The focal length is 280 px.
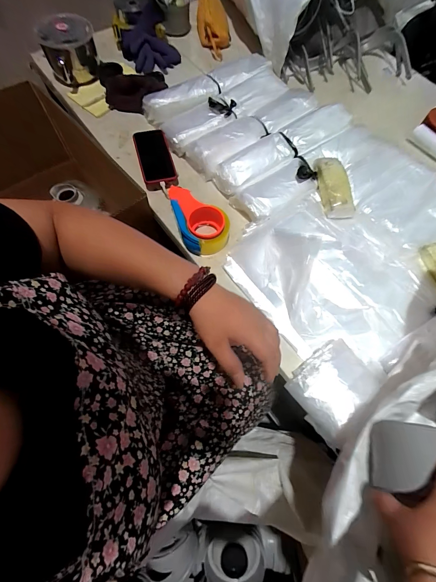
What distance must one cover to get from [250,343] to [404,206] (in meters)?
0.566

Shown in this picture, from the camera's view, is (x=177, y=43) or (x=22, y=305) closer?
(x=22, y=305)

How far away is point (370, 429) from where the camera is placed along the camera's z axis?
0.385 m

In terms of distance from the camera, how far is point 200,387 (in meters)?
0.498

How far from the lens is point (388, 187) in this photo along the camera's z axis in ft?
2.190

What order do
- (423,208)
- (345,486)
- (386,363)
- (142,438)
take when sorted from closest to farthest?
(142,438), (345,486), (386,363), (423,208)

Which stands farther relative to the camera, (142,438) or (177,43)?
(177,43)

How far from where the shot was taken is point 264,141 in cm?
69.9

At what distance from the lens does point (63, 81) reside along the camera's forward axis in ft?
2.699

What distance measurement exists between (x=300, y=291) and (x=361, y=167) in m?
0.390

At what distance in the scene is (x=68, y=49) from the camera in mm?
764

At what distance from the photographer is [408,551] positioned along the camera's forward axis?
0.261m

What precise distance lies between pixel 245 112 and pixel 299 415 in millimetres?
918

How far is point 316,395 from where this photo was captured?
472 millimetres

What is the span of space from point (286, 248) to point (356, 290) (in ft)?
0.550

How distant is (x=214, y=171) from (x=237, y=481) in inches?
26.87

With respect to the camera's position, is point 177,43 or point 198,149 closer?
point 198,149

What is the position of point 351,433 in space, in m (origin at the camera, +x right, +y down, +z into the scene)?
(0.212, 0.226, 0.447)

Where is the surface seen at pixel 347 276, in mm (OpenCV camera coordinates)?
(268, -29, 582)

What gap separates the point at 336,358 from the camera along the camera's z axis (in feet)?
1.614

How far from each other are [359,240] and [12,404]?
64.6cm

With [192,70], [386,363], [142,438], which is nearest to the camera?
[142,438]

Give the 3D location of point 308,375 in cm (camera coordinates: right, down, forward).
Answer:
(15.6, 14.5, 48.6)
